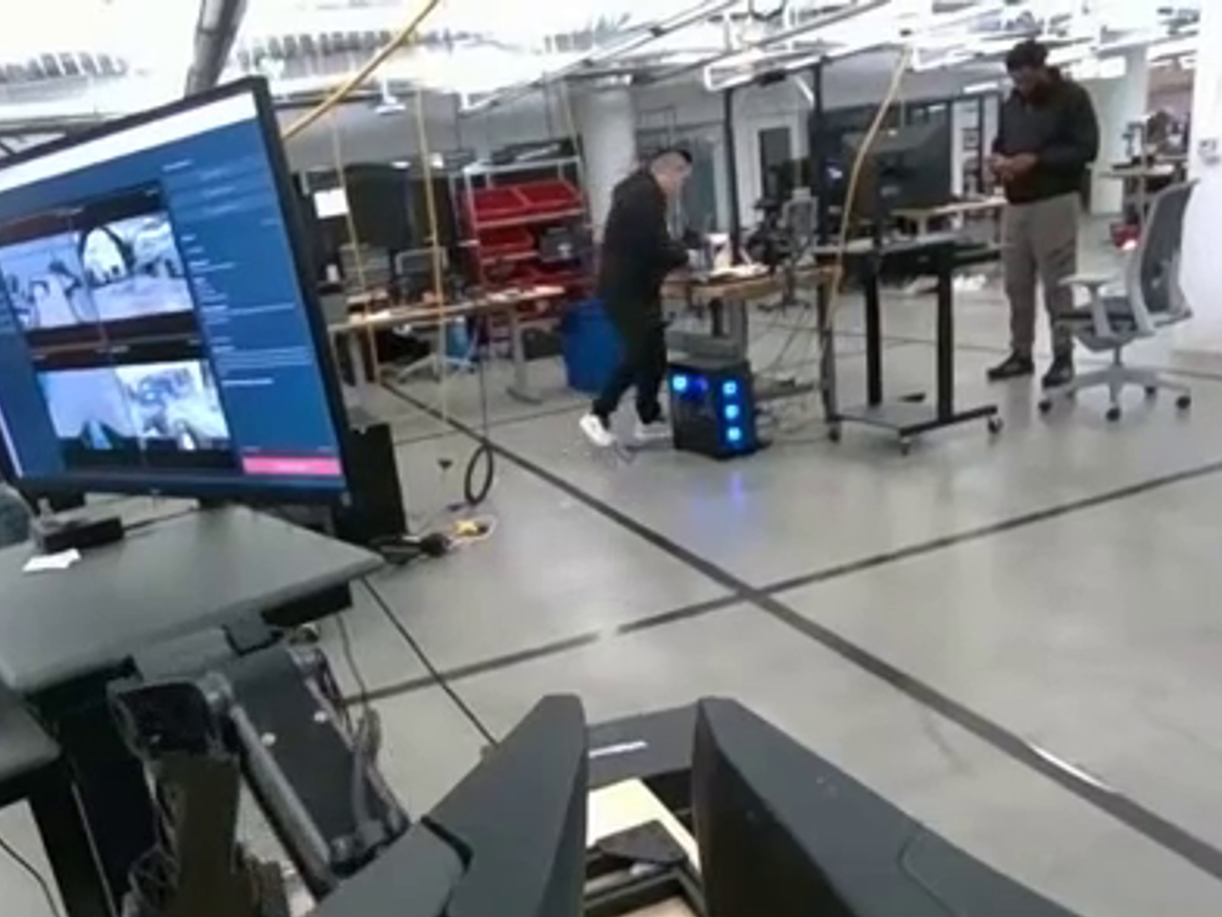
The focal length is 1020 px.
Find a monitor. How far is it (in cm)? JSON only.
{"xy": [123, 297], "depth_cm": 115.1}
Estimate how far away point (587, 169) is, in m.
5.89
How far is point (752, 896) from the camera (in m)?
0.08
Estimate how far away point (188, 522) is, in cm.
155.8
